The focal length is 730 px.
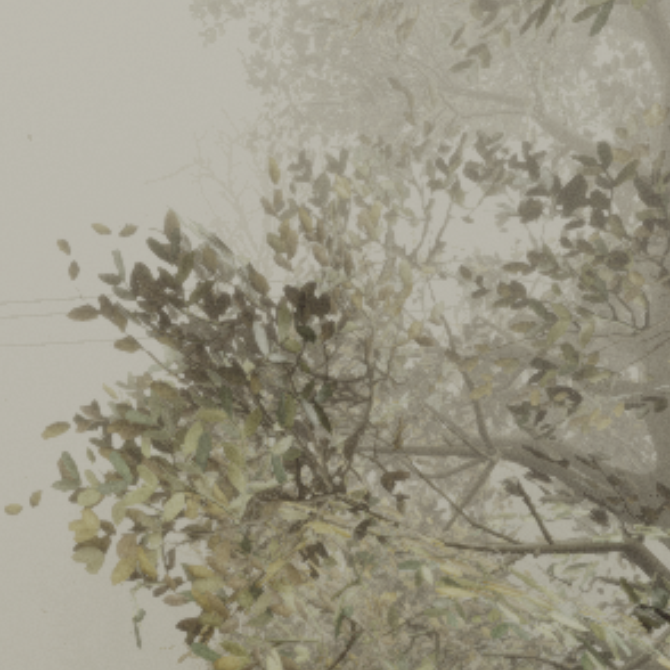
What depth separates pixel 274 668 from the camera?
345cm

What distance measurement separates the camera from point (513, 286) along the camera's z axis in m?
5.39

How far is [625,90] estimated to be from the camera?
1217cm

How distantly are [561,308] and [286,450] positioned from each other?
8.79 ft

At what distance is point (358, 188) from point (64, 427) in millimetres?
2298

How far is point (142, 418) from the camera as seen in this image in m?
3.65

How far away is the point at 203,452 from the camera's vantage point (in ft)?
12.0

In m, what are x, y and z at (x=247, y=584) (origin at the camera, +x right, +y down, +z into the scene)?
(-0.43, 1.19, 3.30)

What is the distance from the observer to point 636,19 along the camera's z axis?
9.81 meters

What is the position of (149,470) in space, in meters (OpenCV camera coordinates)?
(-0.95, 0.70, 3.52)

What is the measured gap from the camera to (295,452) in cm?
319

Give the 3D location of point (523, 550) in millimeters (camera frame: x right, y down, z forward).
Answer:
(1148, 1391, 4671)

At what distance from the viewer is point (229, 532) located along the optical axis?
141 inches

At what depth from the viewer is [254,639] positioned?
3.49 metres
